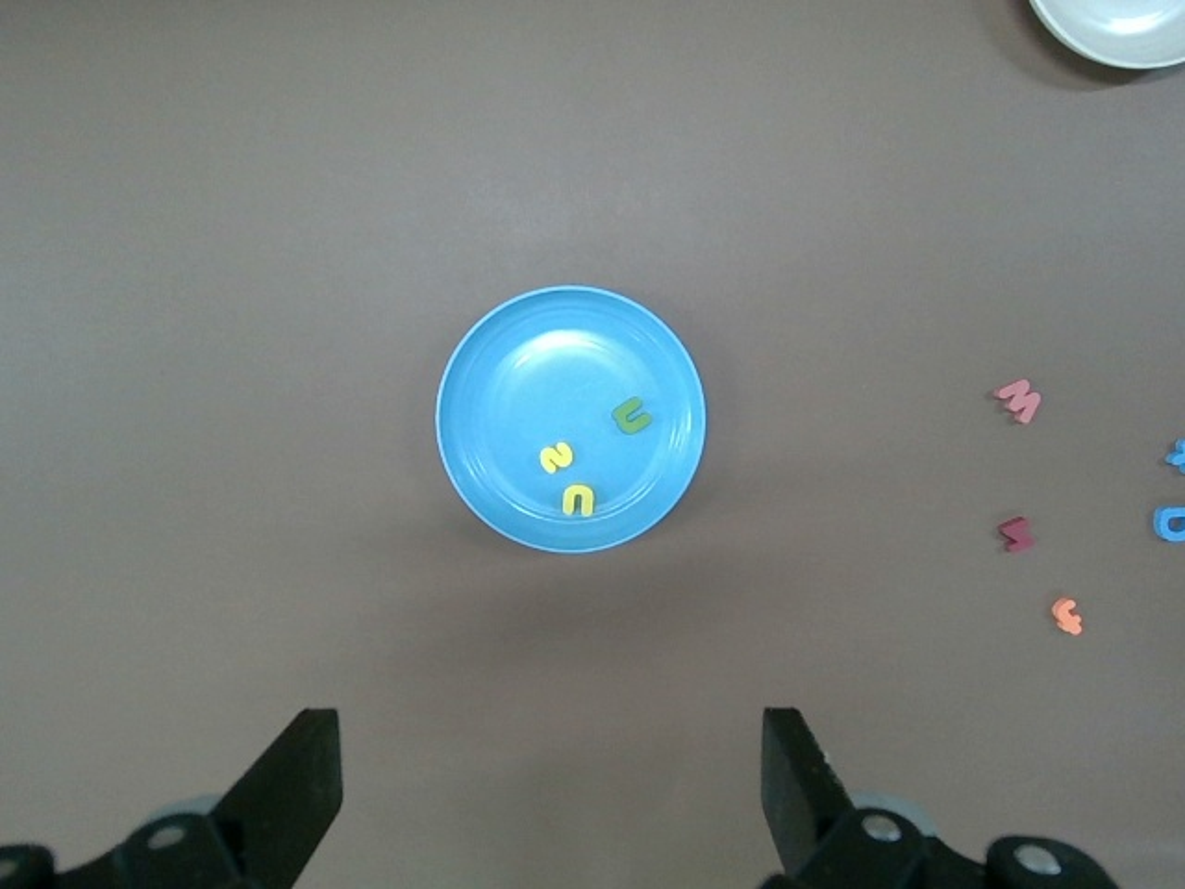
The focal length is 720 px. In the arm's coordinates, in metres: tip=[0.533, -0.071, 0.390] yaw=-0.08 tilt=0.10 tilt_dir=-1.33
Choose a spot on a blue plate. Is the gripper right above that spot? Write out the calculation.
Blue plate: at (519, 369)
Going straight down, the gripper lands at: (568, 442)
Gap right in the picture ≈ -0.035 m
Gap up in the picture ≈ 0.057 m
Picture right, in the arm's axes = (cos(yaw), sin(yaw)) = (cos(-0.08), sin(-0.08)) = (0.997, -0.080)
Picture up, in the arm's axes = (-sin(yaw), cos(yaw)) = (0.080, 0.997)
Move = gap right * picture right + gap up * picture up = -0.035 * (0.997, -0.080) + 0.057 * (0.080, 0.997) = (-0.030, 0.060) m
Target = tip + move = (0.533, -0.071) + (-0.030, 0.060) = (0.503, -0.011) m
Length of the move = sqrt((-0.030)^2 + 0.060^2) = 0.067 m
Lined up (within 0.02 m)? 0.067 >= 0.02, so no
